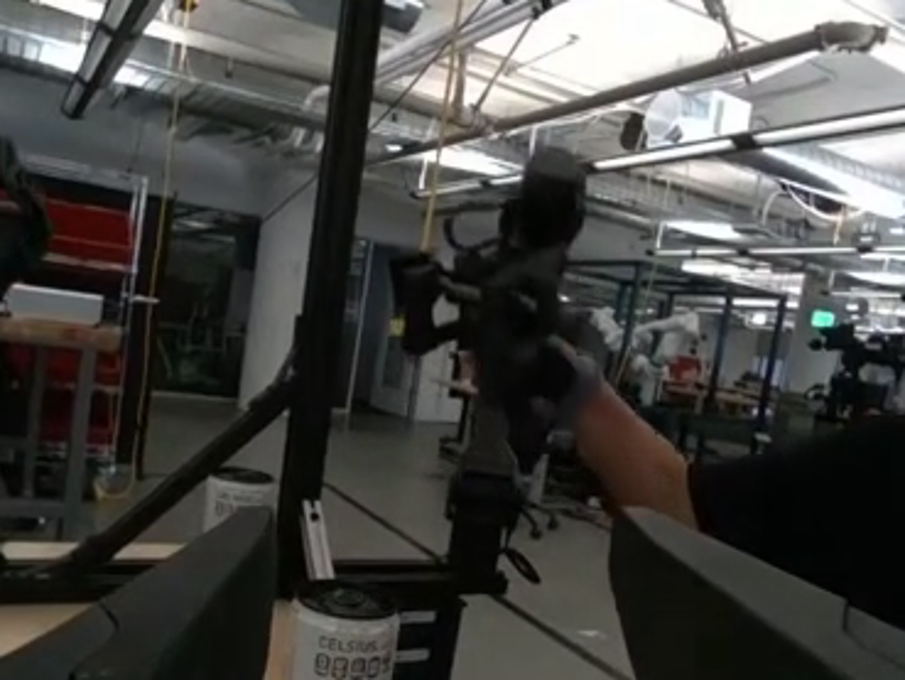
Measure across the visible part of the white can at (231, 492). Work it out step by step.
Real span ≈ 5.8 cm
Endpoints: (207, 502), (273, 476)
Span in the image = sqrt((273 - 207)^2 + (502 - 476)^2) = 71 px
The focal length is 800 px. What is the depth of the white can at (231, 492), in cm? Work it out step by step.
Depth = focal length * real span / span in the image = 800 * 5.8 / 71 = 65.4 cm
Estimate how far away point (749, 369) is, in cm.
456.9
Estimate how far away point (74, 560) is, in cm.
75.0
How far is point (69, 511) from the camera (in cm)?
307.4
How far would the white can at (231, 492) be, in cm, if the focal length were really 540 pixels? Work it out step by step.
Depth = focal length * real span / span in the image = 540 * 5.8 / 71 = 44.1 cm
